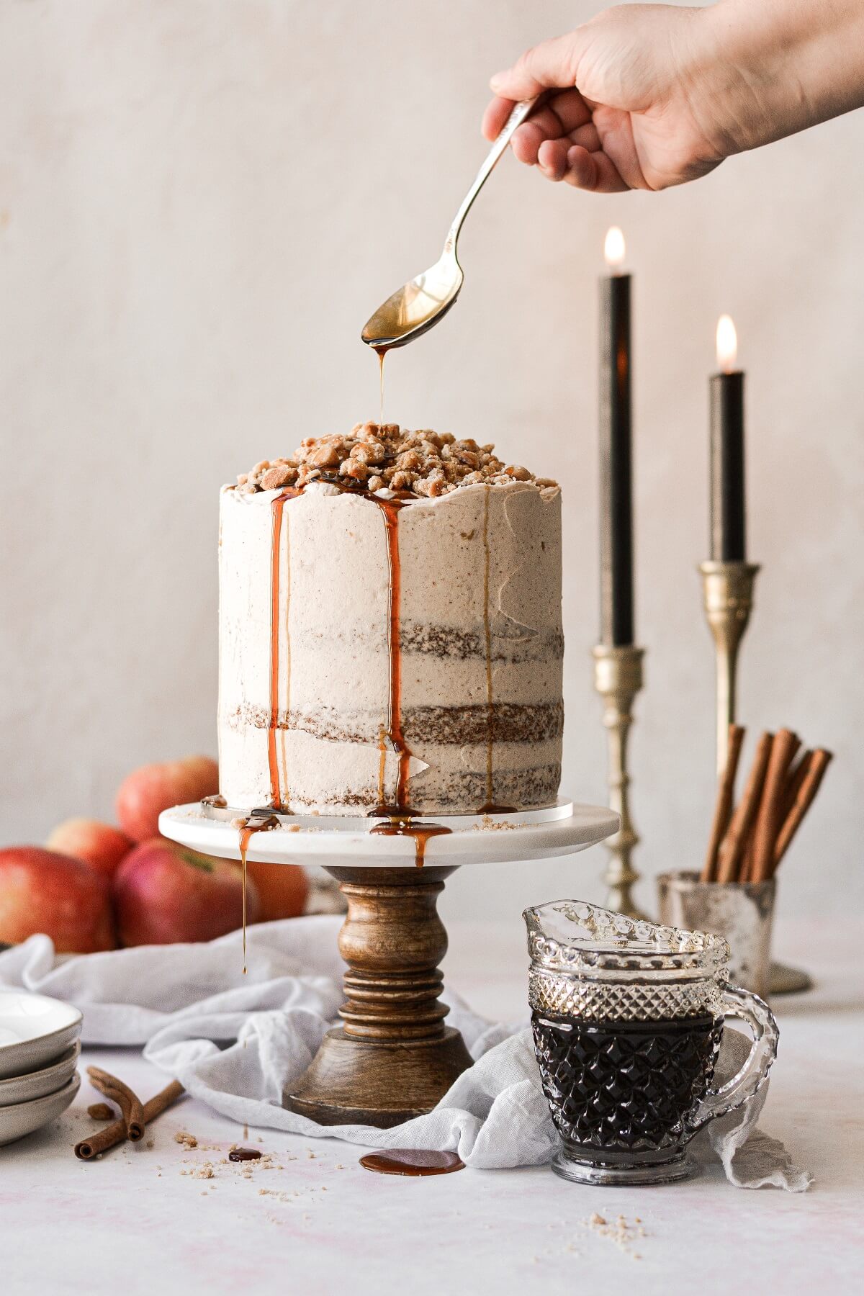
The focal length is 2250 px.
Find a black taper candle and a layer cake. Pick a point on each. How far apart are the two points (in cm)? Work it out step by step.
Black taper candle: at (615, 464), depth ≈ 134.3 cm
Layer cake: at (390, 630), depth ≈ 99.1 cm
Difference across the image ≈ 16.3 cm
Depth difference = 134.3 − 99.1 = 35.2 cm
Straight-line distance = √(difference across the image² + depth difference²) = √(16.3² + 35.2²) = 38.8 cm
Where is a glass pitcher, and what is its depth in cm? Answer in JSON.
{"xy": [633, 1040], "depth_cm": 91.1}
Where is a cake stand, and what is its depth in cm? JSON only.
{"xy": [389, 941], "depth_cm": 102.1}
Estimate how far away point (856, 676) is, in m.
1.68
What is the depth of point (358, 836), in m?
0.96
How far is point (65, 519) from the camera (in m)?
1.70
